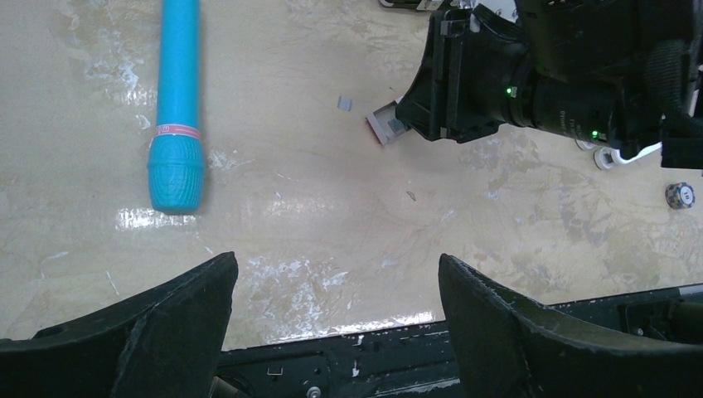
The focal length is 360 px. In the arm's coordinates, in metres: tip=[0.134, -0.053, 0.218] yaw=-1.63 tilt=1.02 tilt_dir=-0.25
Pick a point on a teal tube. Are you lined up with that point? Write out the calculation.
Teal tube: pixel (176, 157)
Going straight down, the gripper lands at: (281, 257)
Offset right in the picture ~ -0.092 m
Offset up in the picture ~ 0.080 m
Picture right, in the arm's axes = (cos(yaw), sin(yaw)) = (cos(-1.63), sin(-1.63)) = (-0.059, -0.998)
Picture up, in the arm's axes = (-sin(yaw), cos(yaw)) = (0.998, -0.059)
Move = offset right * picture right + offset up * picture up = -0.092 * (-0.059, -0.998) + 0.080 * (0.998, -0.059) = (0.085, 0.087) m
Goal = tip + move = (0.134, -0.053) + (0.085, 0.087) = (0.219, 0.034) m
Distance to move = sqrt(0.085**2 + 0.087**2) = 0.122 m
Lined up (within 0.02 m)? 0.122 >= 0.02, so no
